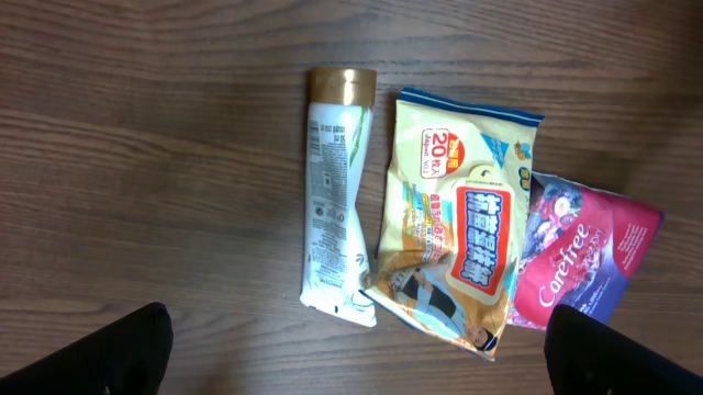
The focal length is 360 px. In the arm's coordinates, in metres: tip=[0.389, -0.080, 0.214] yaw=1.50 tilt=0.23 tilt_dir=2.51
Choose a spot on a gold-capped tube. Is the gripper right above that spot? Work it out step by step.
Gold-capped tube: pixel (335, 199)
Where the gripper would land: (322, 180)
Offset right in the picture ≈ 0.009 m
Offset up in the picture ≈ -0.013 m
Picture right, in the arm's axes = (cos(yaw), sin(yaw)) = (cos(1.50), sin(1.50)) = (0.071, 0.997)
Picture up, in the arm's axes = (-sin(yaw), cos(yaw)) = (-0.997, 0.071)
Move = offset right * picture right + offset up * picture up = 0.009 * (0.071, 0.997) + (-0.013) * (-0.997, 0.071) = (0.014, 0.008) m
Target = tip + move = (0.389, -0.080) + (0.014, 0.008) = (0.403, -0.072) m
Length of the move = sqrt(0.014^2 + 0.008^2) = 0.016 m
Lined up (within 0.02 m)? 0.016 < 0.02, so yes
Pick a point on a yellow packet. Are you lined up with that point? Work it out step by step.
Yellow packet: pixel (456, 219)
Where the gripper would land: (322, 180)
Offset right in the picture ≈ 0.107 m
Offset up in the picture ≈ -0.035 m
Picture right, in the arm's axes = (cos(yaw), sin(yaw)) = (cos(1.50), sin(1.50)) = (0.071, 0.997)
Picture up, in the arm's axes = (-sin(yaw), cos(yaw)) = (-0.997, 0.071)
Move = offset right * picture right + offset up * picture up = 0.107 * (0.071, 0.997) + (-0.035) * (-0.997, 0.071) = (0.042, 0.104) m
Target = tip + move = (0.389, -0.080) + (0.042, 0.104) = (0.431, 0.024) m
Length of the move = sqrt(0.042^2 + 0.104^2) = 0.112 m
Lined up (within 0.02 m)? 0.112 >= 0.02, so no
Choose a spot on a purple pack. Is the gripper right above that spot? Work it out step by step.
Purple pack: pixel (577, 258)
Where the gripper would land: (322, 180)
Offset right in the picture ≈ 0.206 m
Offset up in the picture ≈ -0.065 m
Picture right, in the arm's axes = (cos(yaw), sin(yaw)) = (cos(1.50), sin(1.50)) = (0.071, 0.997)
Picture up, in the arm's axes = (-sin(yaw), cos(yaw)) = (-0.997, 0.071)
Move = offset right * picture right + offset up * picture up = 0.206 * (0.071, 0.997) + (-0.065) * (-0.997, 0.071) = (0.079, 0.201) m
Target = tip + move = (0.389, -0.080) + (0.079, 0.201) = (0.468, 0.121) m
Length of the move = sqrt(0.079^2 + 0.201^2) = 0.216 m
Lined up (within 0.02 m)? 0.216 >= 0.02, so no
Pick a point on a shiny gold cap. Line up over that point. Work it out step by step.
Shiny gold cap: pixel (342, 85)
Where the gripper would land: (322, 180)
Offset right in the picture ≈ 0.014 m
Offset up in the picture ≈ 0.068 m
Picture right, in the arm's axes = (cos(yaw), sin(yaw)) = (cos(1.50), sin(1.50)) = (0.071, 0.997)
Picture up, in the arm's axes = (-sin(yaw), cos(yaw)) = (-0.997, 0.071)
Move = offset right * picture right + offset up * picture up = 0.014 * (0.071, 0.997) + 0.068 * (-0.997, 0.071) = (-0.067, 0.019) m
Target = tip + move = (0.389, -0.080) + (-0.067, 0.019) = (0.322, -0.061) m
Length of the move = sqrt((-0.067)^2 + 0.019^2) = 0.070 m
Lined up before the move (within 0.02 m)? 0.070 >= 0.02, so no
